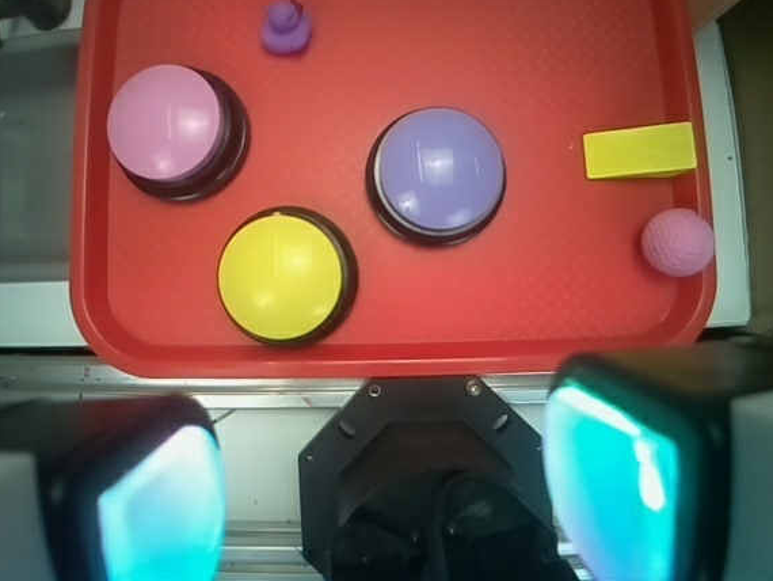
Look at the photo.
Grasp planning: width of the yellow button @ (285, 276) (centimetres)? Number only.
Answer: 7.1
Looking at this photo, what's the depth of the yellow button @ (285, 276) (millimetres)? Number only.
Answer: 249
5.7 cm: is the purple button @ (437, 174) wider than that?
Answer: yes
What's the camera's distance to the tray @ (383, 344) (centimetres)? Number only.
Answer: 28.5
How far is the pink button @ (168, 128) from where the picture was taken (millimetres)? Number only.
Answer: 258
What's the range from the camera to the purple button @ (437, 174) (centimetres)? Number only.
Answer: 26.0
